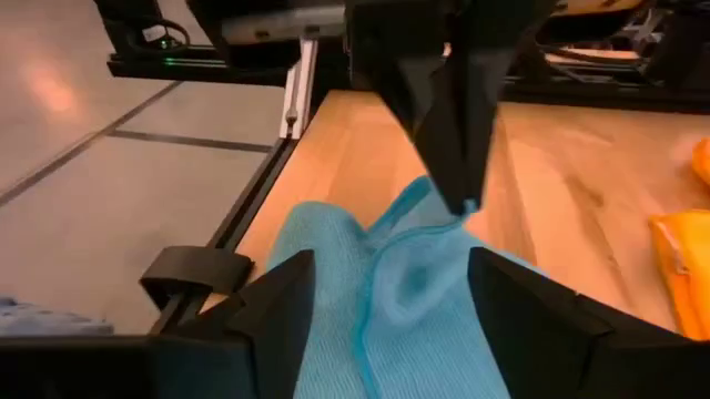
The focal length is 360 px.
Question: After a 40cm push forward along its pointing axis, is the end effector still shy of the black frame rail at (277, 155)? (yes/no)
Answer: No

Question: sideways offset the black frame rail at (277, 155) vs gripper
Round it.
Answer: Left 8cm

